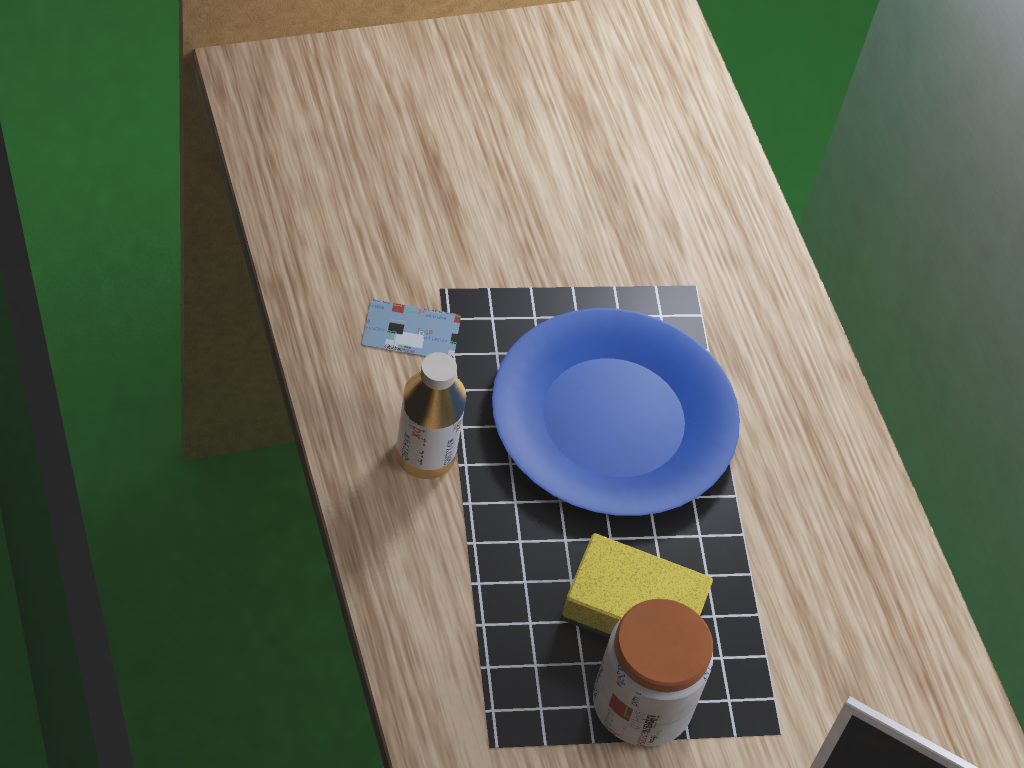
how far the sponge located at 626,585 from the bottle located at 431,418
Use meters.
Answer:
approx. 0.22 metres
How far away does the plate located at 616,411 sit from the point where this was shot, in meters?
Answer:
approx. 2.03 metres
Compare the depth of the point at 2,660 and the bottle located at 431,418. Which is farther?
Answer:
the point at 2,660
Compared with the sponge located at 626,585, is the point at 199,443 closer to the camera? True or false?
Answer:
false
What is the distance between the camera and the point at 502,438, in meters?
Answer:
approx. 1.98 metres
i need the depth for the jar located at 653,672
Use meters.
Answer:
approx. 1.76 metres
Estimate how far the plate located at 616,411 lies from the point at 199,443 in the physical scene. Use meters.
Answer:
approx. 0.94 metres
